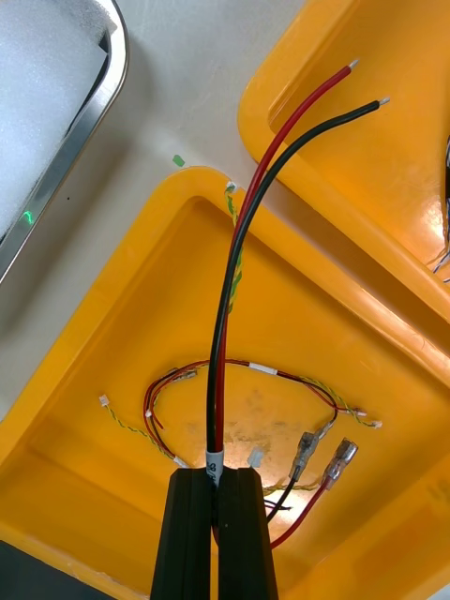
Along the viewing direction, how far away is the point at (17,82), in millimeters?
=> 228 millimeters from the camera.
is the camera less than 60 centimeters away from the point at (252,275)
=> Yes.
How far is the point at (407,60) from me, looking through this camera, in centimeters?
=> Approximately 22.4 centimeters.
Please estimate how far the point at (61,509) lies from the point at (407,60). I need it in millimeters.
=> They're about 408 millimeters apart.
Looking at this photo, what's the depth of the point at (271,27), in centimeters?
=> 22.3 centimeters, roughly.
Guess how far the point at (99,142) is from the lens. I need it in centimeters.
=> It's roughly 24.5 centimeters from the lens.
